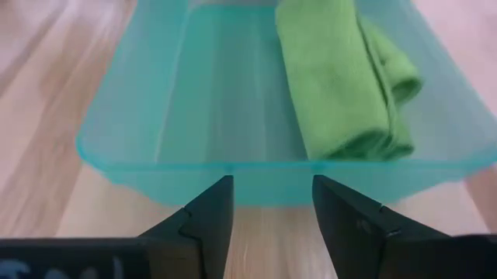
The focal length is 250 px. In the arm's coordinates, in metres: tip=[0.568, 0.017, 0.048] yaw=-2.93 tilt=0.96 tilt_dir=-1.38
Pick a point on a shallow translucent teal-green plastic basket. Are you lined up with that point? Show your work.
Shallow translucent teal-green plastic basket: pixel (190, 122)
Spot straight below the gripper: (264, 226)
Error right in the image: about -0.058 m
Error up in the image: about 0.082 m
Image right, in the arm's axes = (cos(yaw), sin(yaw)) = (cos(-2.93), sin(-2.93)) = (-0.978, -0.210)
Image up, in the arm's axes = (-sin(yaw), cos(yaw)) = (0.210, -0.978)
Move = error right * image right + error up * image up = -0.058 * (-0.978, -0.210) + 0.082 * (0.210, -0.978) = (0.074, -0.068) m
Goal = tip + move = (0.568, 0.017) + (0.074, -0.068) = (0.642, -0.051) m
Distance to move = sqrt(0.074^2 + (-0.068)^2) = 0.100 m
Lined up (within 0.02 m)? 0.100 >= 0.02, so no
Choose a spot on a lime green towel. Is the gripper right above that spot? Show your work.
Lime green towel: pixel (352, 74)
Spot straight below the gripper: (264, 226)
Error right in the image: about 0.056 m
Error up in the image: about 0.081 m
Image right, in the arm's axes = (cos(yaw), sin(yaw)) = (cos(-2.93), sin(-2.93)) = (-0.978, -0.210)
Image up, in the arm's axes = (-sin(yaw), cos(yaw)) = (0.210, -0.978)
Move = error right * image right + error up * image up = 0.056 * (-0.978, -0.210) + 0.081 * (0.210, -0.978) = (-0.038, -0.091) m
Goal = tip + move = (0.568, 0.017) + (-0.038, -0.091) = (0.530, -0.074) m
Distance to move = sqrt((-0.038)^2 + (-0.091)^2) = 0.099 m
Lined up (within 0.02 m)? 0.099 >= 0.02, so no
